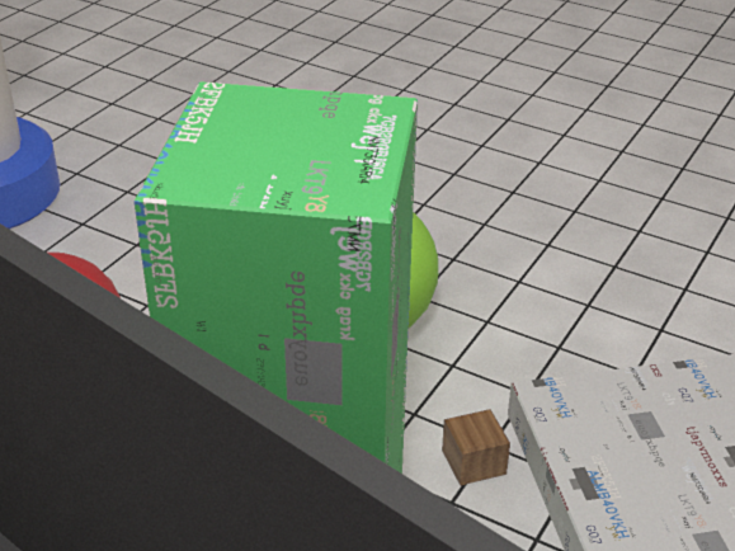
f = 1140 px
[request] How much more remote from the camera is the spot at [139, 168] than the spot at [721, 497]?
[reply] 9.4in.
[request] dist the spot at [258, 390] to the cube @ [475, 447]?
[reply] 8.2in.
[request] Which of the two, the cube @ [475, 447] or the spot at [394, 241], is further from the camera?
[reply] The cube @ [475, 447].
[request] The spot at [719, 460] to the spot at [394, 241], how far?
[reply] 9.4in.
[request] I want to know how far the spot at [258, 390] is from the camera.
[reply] 11.7in.
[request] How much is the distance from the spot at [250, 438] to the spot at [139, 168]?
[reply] 17.2in.
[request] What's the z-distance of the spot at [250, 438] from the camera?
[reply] 11.6in.
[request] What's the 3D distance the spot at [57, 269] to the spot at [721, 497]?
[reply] 11.2in.
